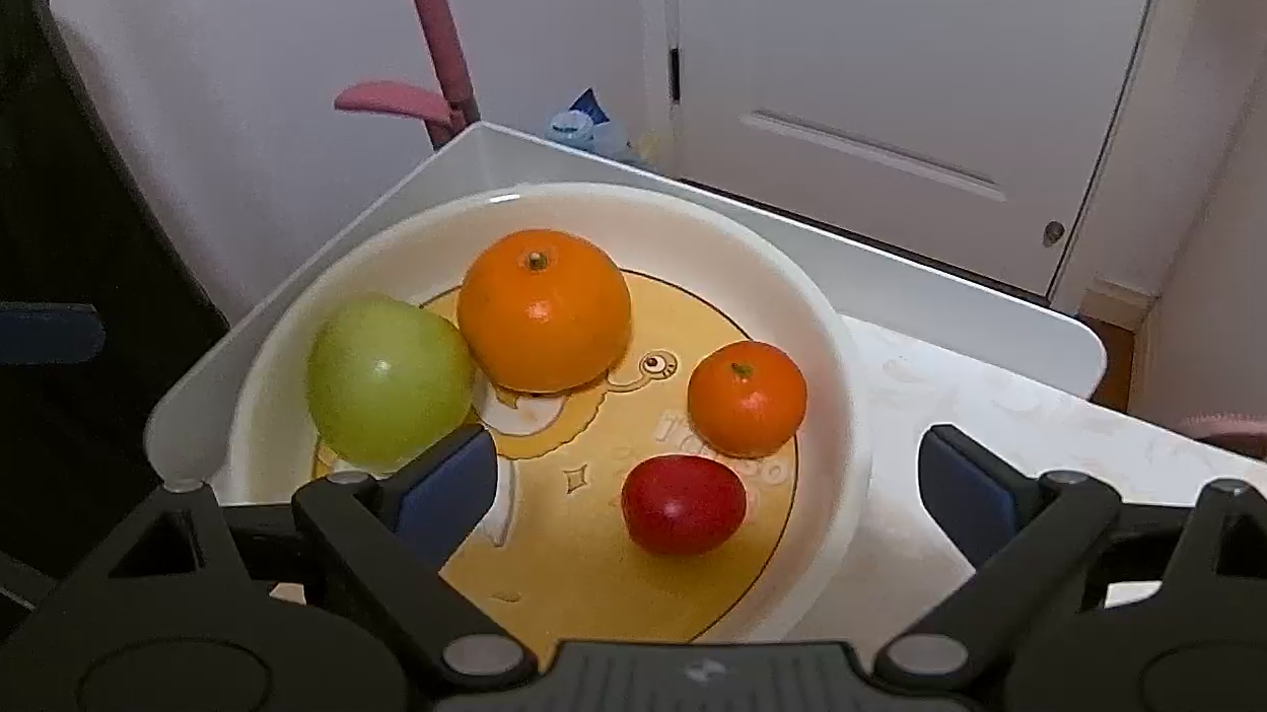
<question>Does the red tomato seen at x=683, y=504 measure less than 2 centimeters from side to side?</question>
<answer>Nope</answer>
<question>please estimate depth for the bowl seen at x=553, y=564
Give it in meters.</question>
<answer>That's 0.212 meters.</answer>
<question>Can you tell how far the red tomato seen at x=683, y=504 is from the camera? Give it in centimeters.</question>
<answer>It's about 20.1 centimeters away.</answer>
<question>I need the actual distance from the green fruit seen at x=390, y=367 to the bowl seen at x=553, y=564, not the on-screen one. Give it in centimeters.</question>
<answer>Approximately 7.6 centimeters.</answer>
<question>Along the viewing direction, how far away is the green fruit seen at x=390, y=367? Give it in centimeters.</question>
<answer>Around 20.5 centimeters.</answer>
